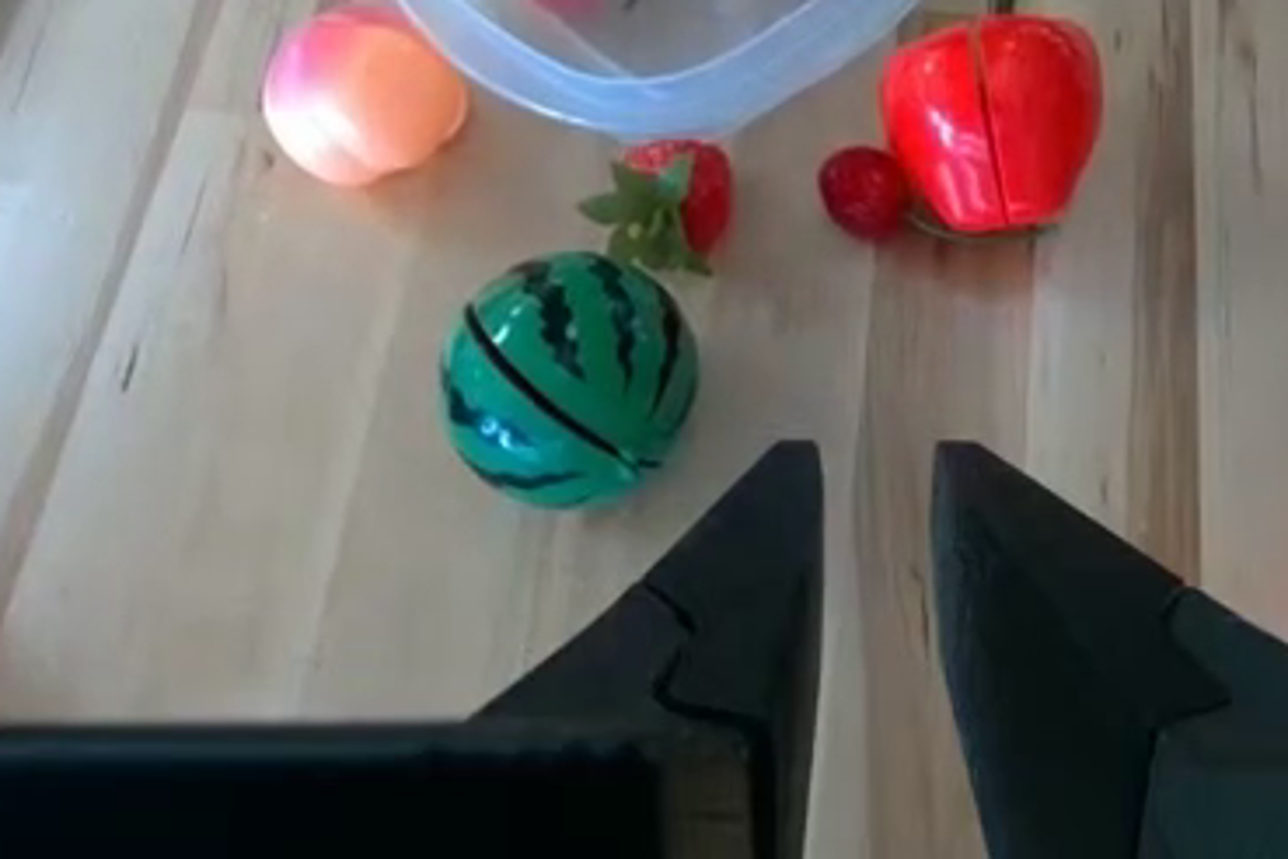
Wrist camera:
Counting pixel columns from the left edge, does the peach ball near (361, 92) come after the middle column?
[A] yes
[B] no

B

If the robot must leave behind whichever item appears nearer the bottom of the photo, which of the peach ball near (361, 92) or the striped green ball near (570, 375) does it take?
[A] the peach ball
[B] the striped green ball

A

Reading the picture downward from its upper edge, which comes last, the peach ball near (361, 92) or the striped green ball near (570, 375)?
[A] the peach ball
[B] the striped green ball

B

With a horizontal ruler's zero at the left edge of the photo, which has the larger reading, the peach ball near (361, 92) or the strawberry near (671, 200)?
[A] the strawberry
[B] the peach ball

A

